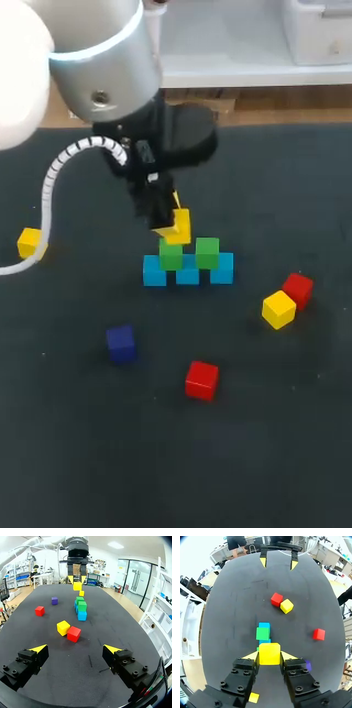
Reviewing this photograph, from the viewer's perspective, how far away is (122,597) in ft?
10.946

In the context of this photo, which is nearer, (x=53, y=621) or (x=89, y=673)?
(x=89, y=673)

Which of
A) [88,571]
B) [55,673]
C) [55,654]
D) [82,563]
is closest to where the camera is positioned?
[55,673]

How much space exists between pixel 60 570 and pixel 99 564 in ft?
7.708

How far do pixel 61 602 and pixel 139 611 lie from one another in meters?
3.213

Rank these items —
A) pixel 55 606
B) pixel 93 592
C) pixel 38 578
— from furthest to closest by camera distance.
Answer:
1. pixel 38 578
2. pixel 93 592
3. pixel 55 606

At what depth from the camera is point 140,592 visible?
2.887m

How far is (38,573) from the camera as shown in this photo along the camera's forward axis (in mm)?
1668

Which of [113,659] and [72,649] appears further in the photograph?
[72,649]

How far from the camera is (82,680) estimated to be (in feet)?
0.441

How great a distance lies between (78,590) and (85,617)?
11.0cm

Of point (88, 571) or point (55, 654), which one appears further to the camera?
point (88, 571)

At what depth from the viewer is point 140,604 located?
2.840 metres

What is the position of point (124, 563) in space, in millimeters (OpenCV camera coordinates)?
(2527, -3523, 3142)

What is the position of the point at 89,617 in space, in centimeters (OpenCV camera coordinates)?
(1.5, -1.9, 32.2)

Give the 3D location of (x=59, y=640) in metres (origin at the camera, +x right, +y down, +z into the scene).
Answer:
(-0.076, 0.056, 0.207)

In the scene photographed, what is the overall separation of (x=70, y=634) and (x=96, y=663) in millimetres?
103

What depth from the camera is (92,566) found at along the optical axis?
11.884ft

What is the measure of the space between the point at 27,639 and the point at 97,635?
0.738 ft

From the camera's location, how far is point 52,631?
0.227 meters

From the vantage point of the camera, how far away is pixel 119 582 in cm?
411.0

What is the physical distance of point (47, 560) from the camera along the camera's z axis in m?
2.635

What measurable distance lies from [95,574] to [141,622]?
3.769 meters
